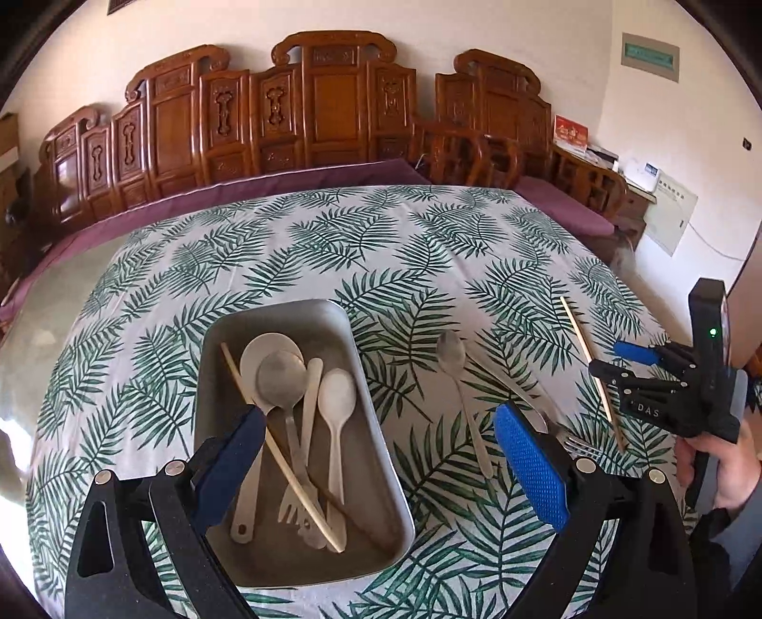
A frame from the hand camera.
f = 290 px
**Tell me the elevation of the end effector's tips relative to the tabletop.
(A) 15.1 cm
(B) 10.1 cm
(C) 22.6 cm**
(B)

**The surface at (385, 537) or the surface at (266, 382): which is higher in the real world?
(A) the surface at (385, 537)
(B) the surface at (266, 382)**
(B)

